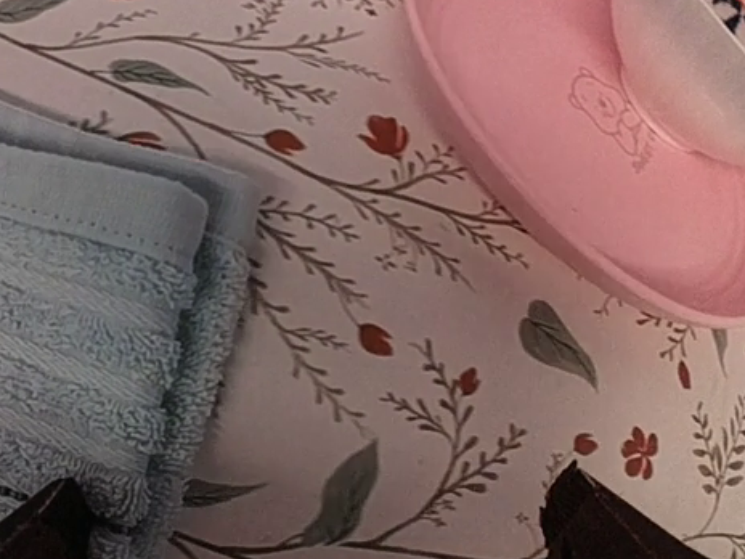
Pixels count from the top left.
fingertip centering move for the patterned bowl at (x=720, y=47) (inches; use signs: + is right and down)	5, -3
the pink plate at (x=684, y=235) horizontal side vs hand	right
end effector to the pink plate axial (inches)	4
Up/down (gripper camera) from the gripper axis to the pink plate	up
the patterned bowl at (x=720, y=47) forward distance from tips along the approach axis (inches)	3
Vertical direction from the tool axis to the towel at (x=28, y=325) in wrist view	up
